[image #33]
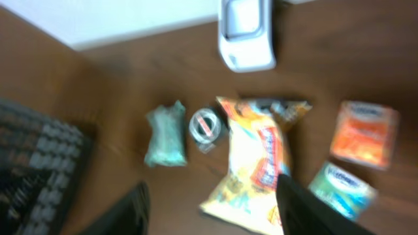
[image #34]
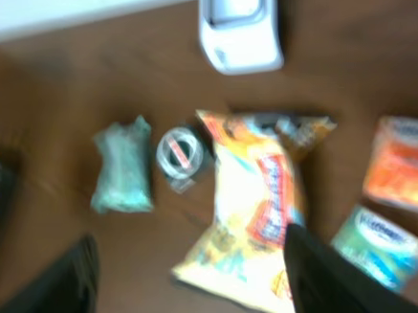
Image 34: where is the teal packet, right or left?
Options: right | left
right
